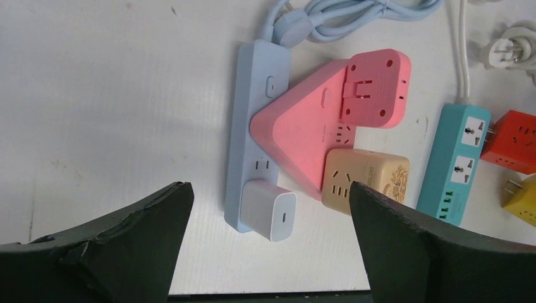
Input: Fingertip proximity: the teal power strip near column 464, row 120 or the light blue power strip near column 263, row 67?
Output: light blue power strip
